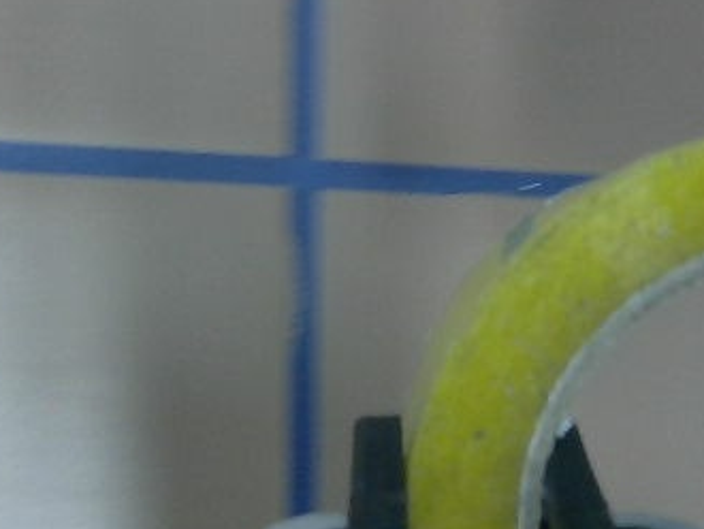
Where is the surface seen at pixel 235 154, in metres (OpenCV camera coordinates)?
(-0.037, -0.035, 0.318)

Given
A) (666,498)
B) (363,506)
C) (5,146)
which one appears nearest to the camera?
(363,506)

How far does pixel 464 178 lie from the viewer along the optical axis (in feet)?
1.06

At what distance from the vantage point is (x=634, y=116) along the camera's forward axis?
0.33m

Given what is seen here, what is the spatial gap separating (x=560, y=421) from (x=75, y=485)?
0.757 ft

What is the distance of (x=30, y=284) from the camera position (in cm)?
31.8

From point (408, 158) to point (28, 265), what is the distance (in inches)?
4.89

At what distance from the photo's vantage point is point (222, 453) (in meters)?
0.33

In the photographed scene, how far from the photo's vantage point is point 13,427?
1.059ft

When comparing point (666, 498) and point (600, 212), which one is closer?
point (600, 212)

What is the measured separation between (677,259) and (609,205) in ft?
0.04

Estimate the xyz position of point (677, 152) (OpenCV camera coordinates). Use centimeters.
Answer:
(4.5, -1.5, 13.5)

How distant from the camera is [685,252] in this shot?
130mm

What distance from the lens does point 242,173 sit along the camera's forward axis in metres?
0.32

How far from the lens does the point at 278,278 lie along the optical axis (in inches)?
12.74

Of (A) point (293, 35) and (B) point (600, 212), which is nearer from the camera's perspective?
(B) point (600, 212)

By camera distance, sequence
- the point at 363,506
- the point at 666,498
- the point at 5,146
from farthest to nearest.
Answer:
1. the point at 666,498
2. the point at 5,146
3. the point at 363,506

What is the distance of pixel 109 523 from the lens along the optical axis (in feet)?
1.08

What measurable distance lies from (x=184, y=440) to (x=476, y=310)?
0.695 ft

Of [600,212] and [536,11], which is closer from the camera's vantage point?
[600,212]

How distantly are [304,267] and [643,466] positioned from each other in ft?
0.44

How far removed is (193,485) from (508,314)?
0.22m

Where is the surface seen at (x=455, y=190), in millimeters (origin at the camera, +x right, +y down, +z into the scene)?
(34, -24, 325)
